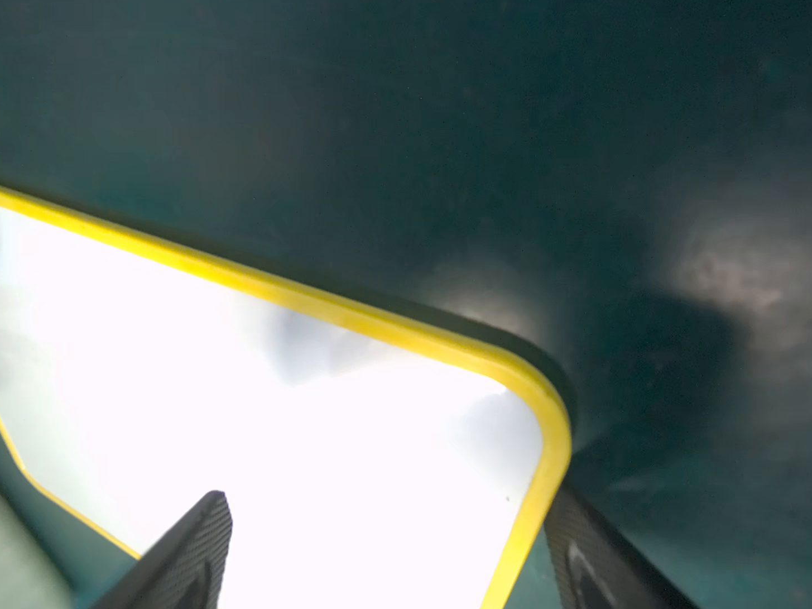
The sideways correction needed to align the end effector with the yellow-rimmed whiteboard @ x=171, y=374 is 76 millimetres to the left.
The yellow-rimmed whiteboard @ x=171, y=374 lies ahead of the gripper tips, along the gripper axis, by 48 millimetres.
